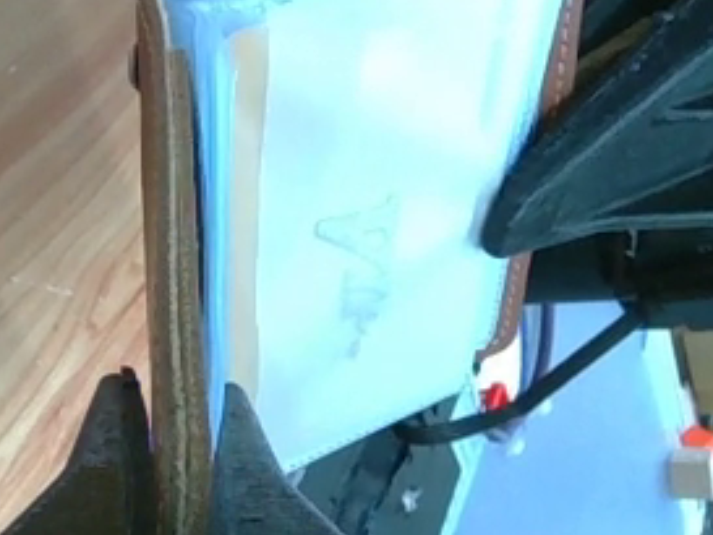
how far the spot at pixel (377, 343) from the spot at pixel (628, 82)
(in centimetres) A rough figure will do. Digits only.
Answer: 6
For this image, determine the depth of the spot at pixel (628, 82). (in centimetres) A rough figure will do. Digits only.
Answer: 19
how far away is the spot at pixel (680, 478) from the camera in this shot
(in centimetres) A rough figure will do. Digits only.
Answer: 89
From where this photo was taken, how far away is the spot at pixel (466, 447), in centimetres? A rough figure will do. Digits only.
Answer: 50
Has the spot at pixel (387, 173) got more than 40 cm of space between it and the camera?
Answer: Nope
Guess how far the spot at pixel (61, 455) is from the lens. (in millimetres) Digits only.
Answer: 261
